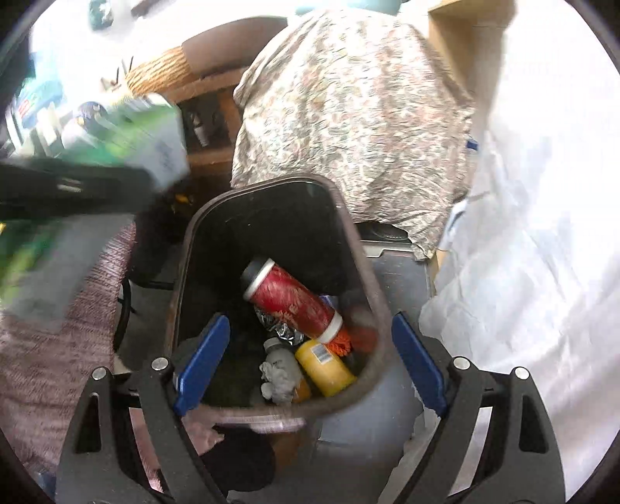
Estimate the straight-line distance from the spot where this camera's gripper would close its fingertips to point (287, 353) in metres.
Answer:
0.33

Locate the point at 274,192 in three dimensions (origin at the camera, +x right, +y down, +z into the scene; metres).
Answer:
(-0.052, -0.082, 0.330)

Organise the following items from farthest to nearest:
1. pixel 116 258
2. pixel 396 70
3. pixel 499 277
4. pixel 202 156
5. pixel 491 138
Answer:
1. pixel 202 156
2. pixel 396 70
3. pixel 491 138
4. pixel 499 277
5. pixel 116 258

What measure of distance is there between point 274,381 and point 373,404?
1.164 ft

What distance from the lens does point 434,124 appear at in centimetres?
41.0

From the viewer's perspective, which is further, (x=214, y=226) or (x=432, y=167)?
(x=432, y=167)

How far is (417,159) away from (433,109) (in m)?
0.13

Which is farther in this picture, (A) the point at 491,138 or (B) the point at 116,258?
(A) the point at 491,138

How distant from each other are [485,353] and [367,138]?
0.45 m

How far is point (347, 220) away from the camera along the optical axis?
0.25 m

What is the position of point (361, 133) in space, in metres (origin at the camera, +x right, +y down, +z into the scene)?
(0.109, -0.251, 0.459)

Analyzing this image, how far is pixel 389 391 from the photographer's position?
21.84 inches

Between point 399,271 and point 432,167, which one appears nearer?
point 432,167

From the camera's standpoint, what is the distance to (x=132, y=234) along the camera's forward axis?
174 millimetres

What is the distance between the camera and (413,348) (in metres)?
0.09

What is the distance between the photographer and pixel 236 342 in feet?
1.12

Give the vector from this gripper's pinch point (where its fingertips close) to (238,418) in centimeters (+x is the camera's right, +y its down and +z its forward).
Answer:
(-5.4, 8.7, 0.9)

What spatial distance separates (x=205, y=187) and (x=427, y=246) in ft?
2.51

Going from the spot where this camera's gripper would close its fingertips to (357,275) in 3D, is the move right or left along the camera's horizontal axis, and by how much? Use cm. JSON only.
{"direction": "right", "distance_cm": 4.1}

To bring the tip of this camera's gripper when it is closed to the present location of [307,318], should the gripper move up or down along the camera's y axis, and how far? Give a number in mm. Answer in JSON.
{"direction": "down", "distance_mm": 75}

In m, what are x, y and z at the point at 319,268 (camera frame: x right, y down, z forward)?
(0.015, 0.031, 0.427)

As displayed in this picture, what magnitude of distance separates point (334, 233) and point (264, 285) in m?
0.15

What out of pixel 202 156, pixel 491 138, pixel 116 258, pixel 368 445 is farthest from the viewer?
pixel 202 156

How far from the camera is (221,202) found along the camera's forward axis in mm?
324

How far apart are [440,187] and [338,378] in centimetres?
48.3

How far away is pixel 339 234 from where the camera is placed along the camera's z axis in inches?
10.65

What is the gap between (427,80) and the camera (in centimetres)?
34.8
